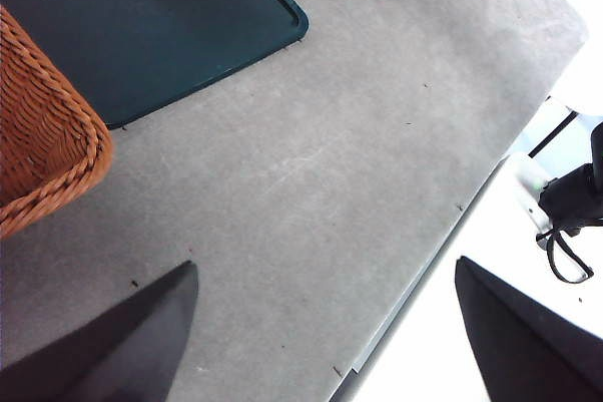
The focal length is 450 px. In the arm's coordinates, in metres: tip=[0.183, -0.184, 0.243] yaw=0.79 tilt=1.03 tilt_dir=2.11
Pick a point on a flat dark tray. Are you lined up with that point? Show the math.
Flat dark tray: pixel (150, 15)
Going straight down, the gripper lands at: (198, 397)
Offset right in the image ≈ -0.095 m
Offset up in the image ≈ 0.304 m
Image right, in the arm's axes = (cos(yaw), sin(yaw)) = (cos(0.79), sin(0.79)) = (0.704, 0.710)
Image up, in the arm's axes = (-sin(yaw), cos(yaw)) = (-0.710, 0.704)
Move = offset right × image right + offset up × image up = -0.095 × (0.704, 0.710) + 0.304 × (-0.710, 0.704) = (-0.283, 0.147) m
Goal = tip + move = (0.183, -0.184) + (-0.283, 0.147) = (-0.100, -0.037) m
Distance to move = √((-0.283)² + 0.147²) = 0.319 m
Lined up (within 0.02 m)? 0.319 ≥ 0.02, so no
